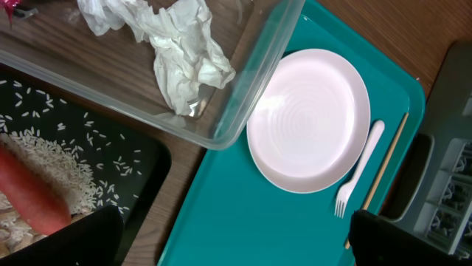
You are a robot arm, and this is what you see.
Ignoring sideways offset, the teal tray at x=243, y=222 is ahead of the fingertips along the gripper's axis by 17 centimetres.
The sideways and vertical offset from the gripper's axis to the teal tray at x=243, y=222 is 1 centimetre right and 18 centimetres down.
